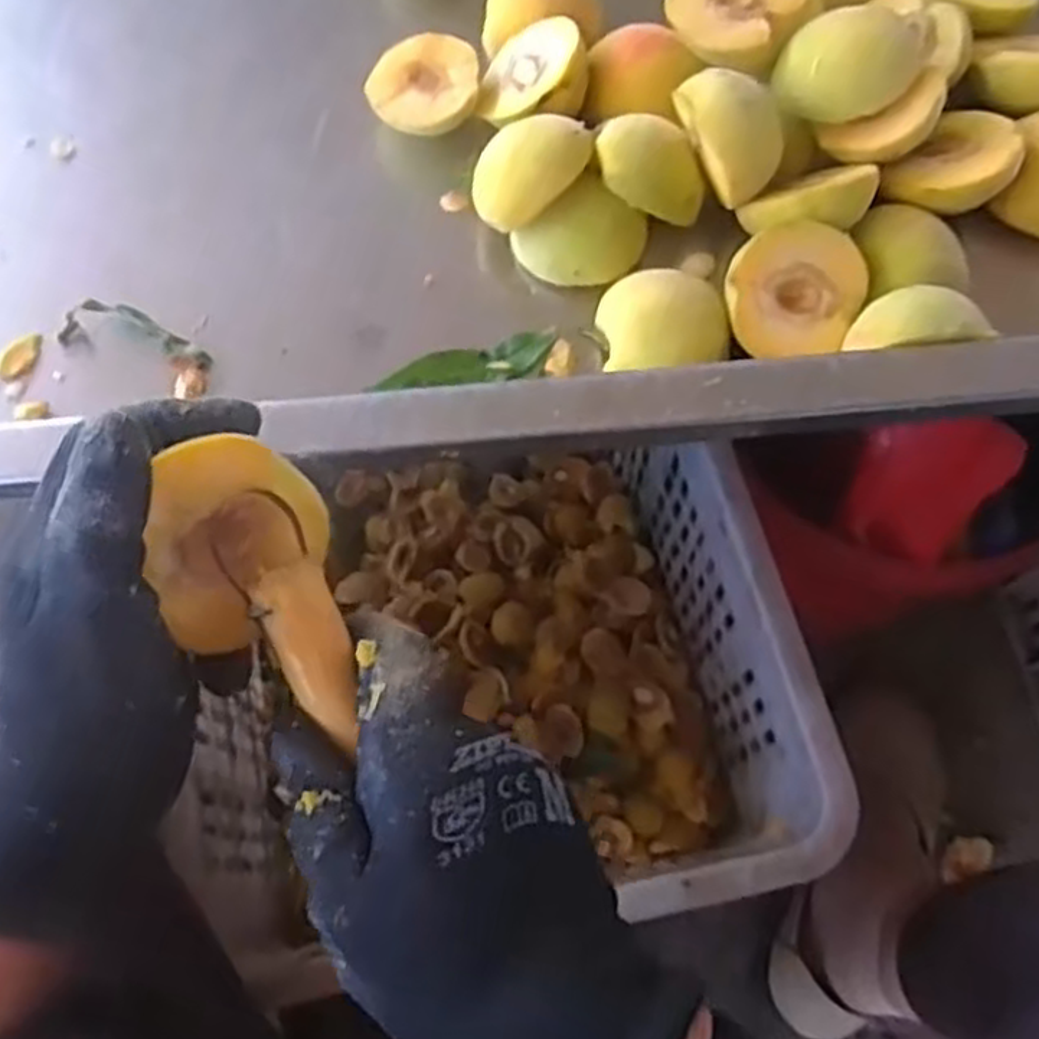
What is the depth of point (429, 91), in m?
0.480
